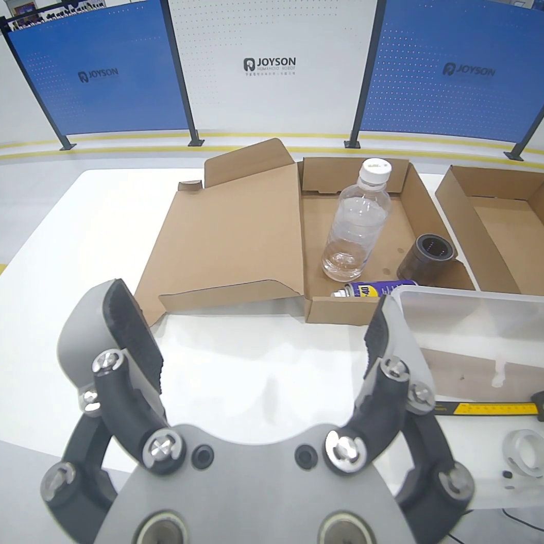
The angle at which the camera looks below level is 54 deg.
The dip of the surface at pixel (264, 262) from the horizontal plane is 15 deg.
